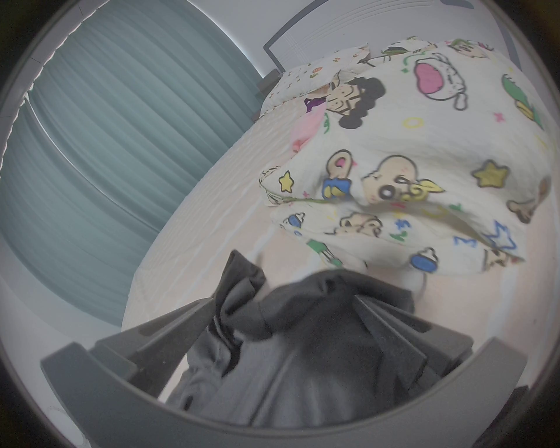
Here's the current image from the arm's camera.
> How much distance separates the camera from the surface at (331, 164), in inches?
4.0 inches
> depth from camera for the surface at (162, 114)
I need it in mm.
826 millimetres
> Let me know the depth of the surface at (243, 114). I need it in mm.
1179 millimetres
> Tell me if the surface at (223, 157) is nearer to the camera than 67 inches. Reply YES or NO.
YES
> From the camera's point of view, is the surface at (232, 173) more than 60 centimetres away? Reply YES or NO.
NO
